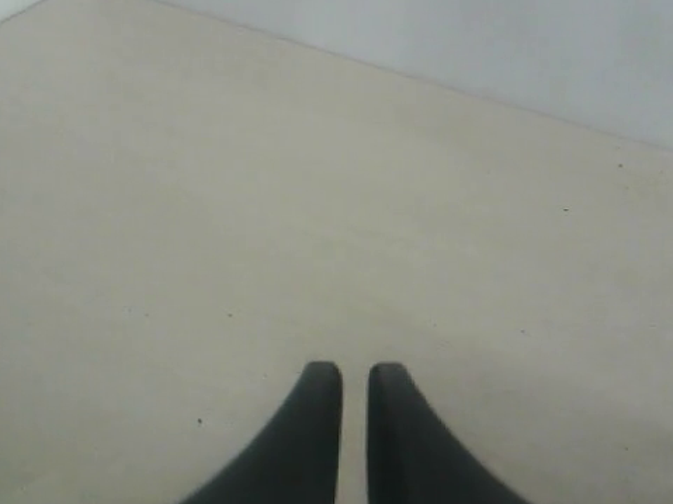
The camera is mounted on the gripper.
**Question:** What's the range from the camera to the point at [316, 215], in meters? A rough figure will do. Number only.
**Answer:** 0.47

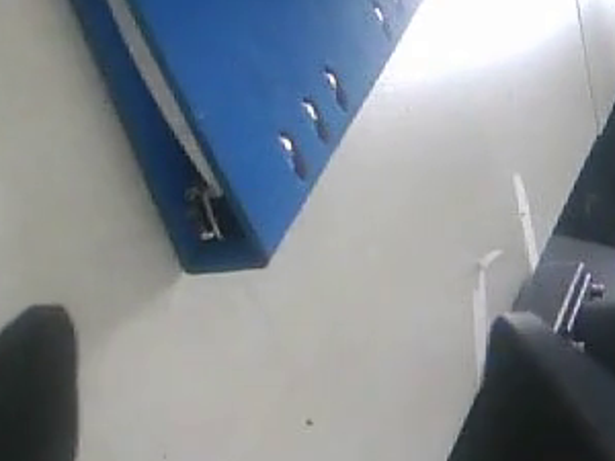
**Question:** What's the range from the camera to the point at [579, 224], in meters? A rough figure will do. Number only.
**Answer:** 1.41

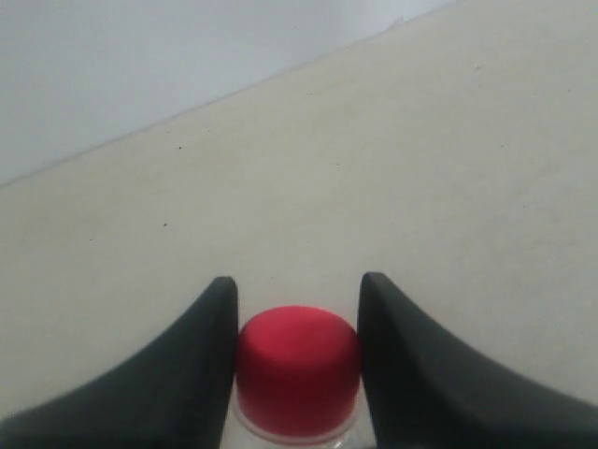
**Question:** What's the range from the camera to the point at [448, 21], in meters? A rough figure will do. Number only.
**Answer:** 0.58

